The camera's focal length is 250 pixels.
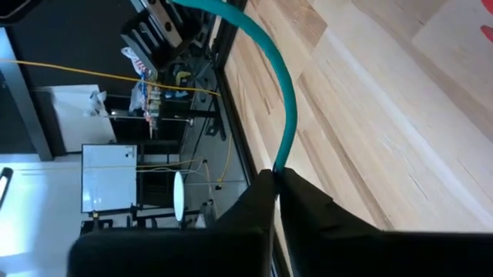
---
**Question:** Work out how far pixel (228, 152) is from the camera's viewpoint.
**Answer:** 2.87 m

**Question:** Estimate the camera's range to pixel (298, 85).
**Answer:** 0.37 m

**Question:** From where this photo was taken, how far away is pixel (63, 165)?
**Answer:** 4.09 m

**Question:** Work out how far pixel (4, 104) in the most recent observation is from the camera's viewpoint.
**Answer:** 3.44 m

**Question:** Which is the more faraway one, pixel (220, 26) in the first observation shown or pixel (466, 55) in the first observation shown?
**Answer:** pixel (220, 26) in the first observation shown

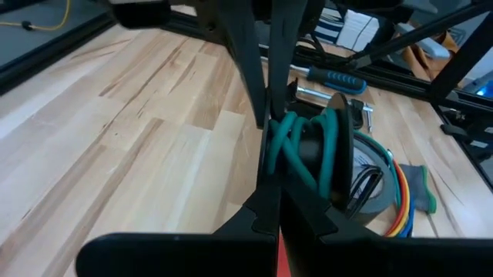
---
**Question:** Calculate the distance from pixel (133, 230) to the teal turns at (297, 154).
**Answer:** 0.20 m

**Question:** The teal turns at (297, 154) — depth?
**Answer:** 0.11 m

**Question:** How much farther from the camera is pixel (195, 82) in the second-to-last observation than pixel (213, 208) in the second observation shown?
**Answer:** 3.47 m

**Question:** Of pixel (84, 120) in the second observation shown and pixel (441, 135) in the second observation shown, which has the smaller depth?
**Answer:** pixel (84, 120) in the second observation shown

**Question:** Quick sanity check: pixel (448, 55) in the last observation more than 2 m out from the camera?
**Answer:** no

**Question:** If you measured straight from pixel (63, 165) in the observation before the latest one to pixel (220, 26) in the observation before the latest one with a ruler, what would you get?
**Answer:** 4.62 m

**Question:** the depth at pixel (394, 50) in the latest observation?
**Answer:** 0.51 m

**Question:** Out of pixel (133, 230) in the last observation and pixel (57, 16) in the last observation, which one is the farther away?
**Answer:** pixel (57, 16) in the last observation

